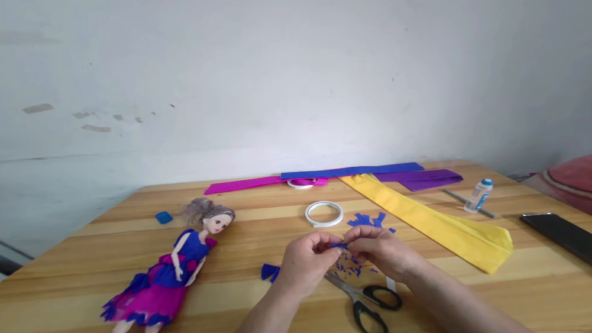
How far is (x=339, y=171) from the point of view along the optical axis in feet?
2.12

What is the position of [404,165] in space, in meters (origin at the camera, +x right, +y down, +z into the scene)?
(0.396, -0.002, 0.635)

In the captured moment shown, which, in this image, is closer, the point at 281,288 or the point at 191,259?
the point at 281,288

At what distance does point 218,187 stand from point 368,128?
56.9 cm

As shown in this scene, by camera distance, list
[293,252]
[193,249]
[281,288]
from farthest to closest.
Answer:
[193,249] > [293,252] > [281,288]

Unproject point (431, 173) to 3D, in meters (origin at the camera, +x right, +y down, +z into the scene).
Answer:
(0.446, 0.033, 0.566)

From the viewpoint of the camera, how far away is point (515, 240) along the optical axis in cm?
32.9

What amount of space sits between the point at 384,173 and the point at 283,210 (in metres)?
0.37

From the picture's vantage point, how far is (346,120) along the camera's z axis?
0.59 meters

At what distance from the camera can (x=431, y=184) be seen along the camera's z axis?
522 mm

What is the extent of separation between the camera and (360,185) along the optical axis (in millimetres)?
556

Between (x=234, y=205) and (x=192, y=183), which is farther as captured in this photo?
(x=192, y=183)

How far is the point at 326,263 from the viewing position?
0.27m

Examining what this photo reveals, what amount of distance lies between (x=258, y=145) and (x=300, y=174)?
0.19 metres

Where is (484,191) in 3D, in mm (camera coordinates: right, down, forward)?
(411, 73, 363)

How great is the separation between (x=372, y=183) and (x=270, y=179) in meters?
0.33

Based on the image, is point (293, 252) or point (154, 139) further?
point (154, 139)

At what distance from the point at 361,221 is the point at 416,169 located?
356mm

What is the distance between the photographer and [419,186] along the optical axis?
52.1 cm

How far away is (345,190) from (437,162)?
1.238 ft

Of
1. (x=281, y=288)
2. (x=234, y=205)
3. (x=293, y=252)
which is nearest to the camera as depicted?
(x=281, y=288)

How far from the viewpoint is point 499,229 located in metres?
0.34

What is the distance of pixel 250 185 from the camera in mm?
640
